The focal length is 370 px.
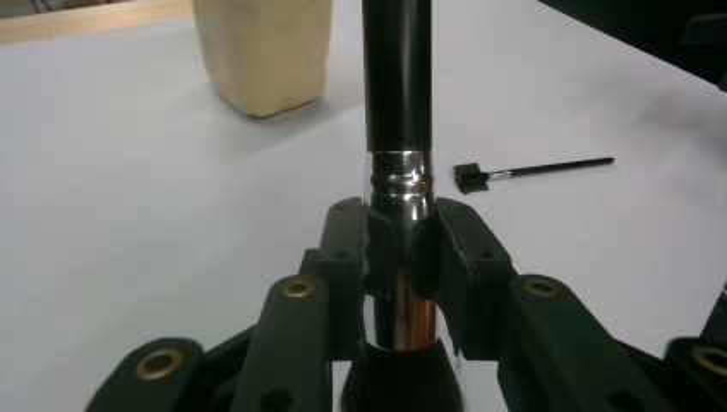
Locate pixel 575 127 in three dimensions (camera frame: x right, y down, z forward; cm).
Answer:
(20.6, -7.6, 36.2)

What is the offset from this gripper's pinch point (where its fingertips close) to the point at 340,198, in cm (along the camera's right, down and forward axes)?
(-2.6, -1.3, 14.6)

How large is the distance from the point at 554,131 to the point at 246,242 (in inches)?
11.72

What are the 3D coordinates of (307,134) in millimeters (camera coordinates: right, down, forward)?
(-45, -57, 296)

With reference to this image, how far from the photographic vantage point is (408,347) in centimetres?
8.9

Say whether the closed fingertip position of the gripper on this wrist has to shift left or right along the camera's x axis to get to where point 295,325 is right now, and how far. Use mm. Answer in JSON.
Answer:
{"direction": "left", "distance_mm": 21}

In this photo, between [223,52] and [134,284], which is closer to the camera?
[134,284]

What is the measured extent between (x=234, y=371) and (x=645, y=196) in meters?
0.360

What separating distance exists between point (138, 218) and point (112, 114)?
10.6 cm

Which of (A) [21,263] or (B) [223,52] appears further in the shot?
(B) [223,52]

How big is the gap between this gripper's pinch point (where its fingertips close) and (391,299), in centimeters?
2.9

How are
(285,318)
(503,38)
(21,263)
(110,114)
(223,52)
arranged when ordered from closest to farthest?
(285,318) → (21,263) → (223,52) → (110,114) → (503,38)

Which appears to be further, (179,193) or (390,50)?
(179,193)

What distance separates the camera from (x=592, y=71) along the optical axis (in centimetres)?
44.3

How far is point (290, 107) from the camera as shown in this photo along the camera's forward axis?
30.6 centimetres

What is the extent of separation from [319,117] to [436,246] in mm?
245

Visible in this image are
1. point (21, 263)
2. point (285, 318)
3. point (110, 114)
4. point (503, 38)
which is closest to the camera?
point (285, 318)

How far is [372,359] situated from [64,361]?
0.170 m

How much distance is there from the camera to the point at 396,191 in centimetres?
8.3

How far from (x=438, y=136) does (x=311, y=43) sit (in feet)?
0.419

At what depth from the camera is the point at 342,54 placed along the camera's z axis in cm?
38.1

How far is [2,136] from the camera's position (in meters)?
0.250

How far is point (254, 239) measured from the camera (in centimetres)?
23.0

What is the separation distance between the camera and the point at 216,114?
295 millimetres

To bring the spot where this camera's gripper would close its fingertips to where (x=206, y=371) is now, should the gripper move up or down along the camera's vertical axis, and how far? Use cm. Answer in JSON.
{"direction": "down", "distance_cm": 2.0}

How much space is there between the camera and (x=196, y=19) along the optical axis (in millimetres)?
269

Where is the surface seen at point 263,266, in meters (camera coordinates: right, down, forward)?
(-0.059, 0.036, 0.219)
